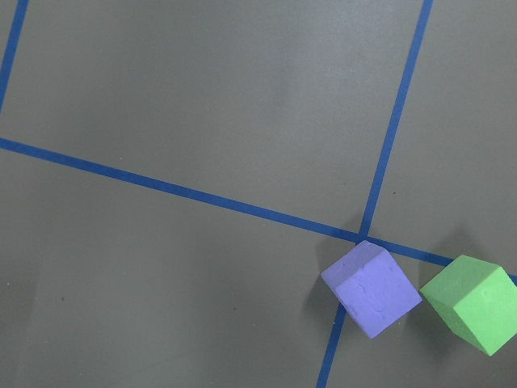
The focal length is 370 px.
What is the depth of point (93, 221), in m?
0.37
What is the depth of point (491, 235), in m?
0.40
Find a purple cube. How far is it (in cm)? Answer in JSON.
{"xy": [367, 279], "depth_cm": 33.5}
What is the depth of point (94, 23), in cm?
36.9
